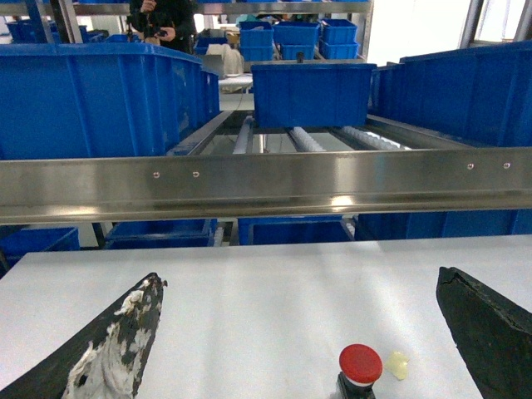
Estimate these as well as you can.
wrist-cam vertical offset from the gripper axis to the red cap at (361,363) ... down 204 millimetres
the red cap at (361,363) ahead of fingertips along the gripper's pointing direction ... 111 millimetres
end effector lateral offset to the red cap at (361,363) ... right 71 millimetres
